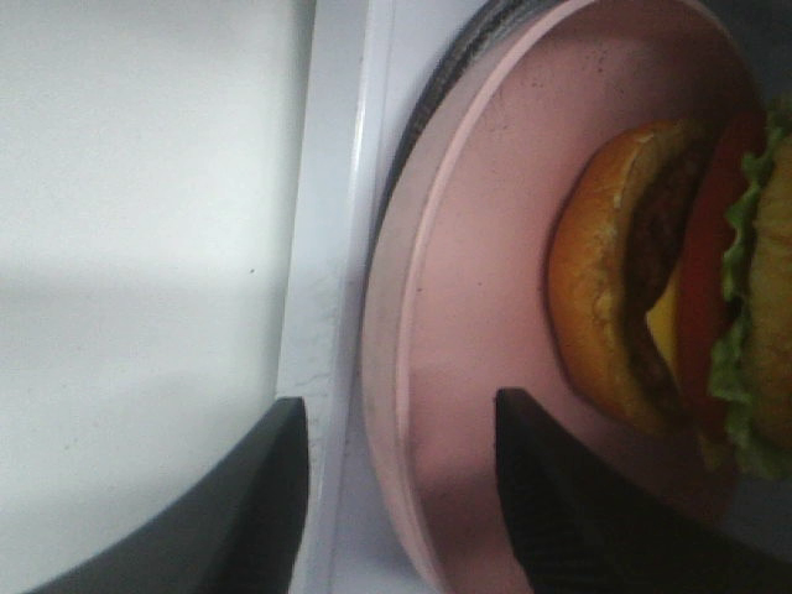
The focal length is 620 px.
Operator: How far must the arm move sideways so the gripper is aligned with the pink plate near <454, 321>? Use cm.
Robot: right 1.8
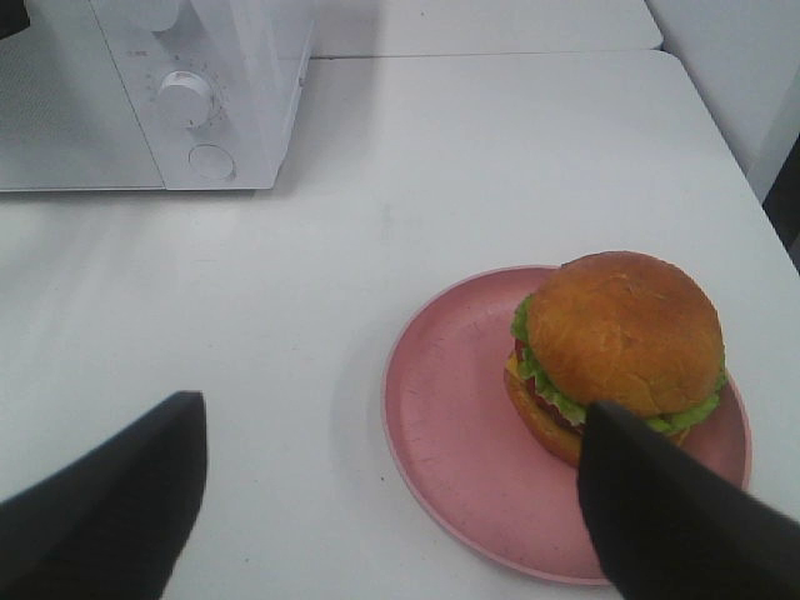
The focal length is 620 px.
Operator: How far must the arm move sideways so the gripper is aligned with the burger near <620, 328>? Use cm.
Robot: right 11.3
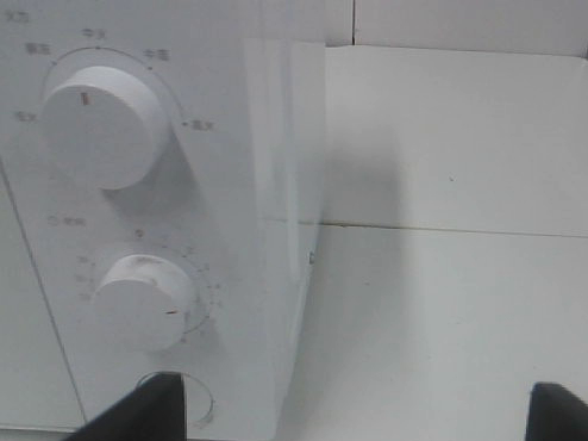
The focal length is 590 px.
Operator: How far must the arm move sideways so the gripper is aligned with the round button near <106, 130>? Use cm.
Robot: left 8.1
